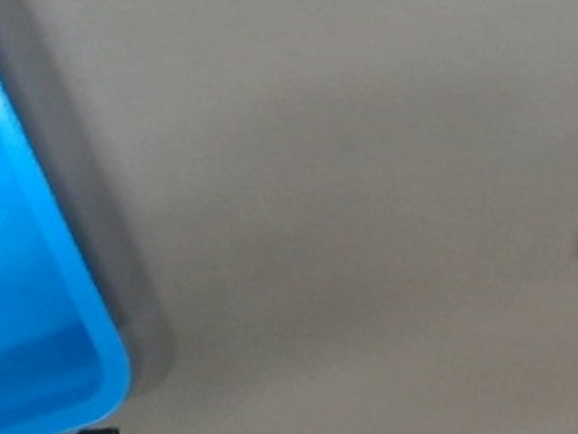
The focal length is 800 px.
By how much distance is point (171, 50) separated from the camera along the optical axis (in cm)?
43.8

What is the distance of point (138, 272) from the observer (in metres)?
0.481

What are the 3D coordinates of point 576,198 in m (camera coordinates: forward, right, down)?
(0.424, 0.159, -0.010)

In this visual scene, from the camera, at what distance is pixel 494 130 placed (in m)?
0.421

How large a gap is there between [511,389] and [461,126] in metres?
0.162

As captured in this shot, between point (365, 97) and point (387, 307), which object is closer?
point (365, 97)

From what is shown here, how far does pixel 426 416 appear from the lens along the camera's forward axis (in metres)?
0.481

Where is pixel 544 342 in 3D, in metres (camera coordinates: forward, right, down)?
(0.454, 0.148, 0.073)

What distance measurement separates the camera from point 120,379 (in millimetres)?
469

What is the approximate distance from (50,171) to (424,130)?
0.697 ft

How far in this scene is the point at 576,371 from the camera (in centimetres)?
45.6

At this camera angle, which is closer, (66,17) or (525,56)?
(525,56)

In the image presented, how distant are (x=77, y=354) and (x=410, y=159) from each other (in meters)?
0.229

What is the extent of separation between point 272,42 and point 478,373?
225 millimetres

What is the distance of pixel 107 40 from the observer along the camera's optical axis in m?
0.442

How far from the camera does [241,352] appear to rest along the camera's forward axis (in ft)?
1.598

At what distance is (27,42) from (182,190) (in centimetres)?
11.5

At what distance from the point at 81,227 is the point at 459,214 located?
8.51 inches

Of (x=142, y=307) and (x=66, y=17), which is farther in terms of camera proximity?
(x=142, y=307)

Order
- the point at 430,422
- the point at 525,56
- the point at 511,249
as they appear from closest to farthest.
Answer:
the point at 525,56 < the point at 511,249 < the point at 430,422

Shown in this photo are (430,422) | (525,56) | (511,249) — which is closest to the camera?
(525,56)

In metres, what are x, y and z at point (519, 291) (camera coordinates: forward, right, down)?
(0.446, 0.131, 0.043)

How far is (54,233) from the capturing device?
1.471 ft
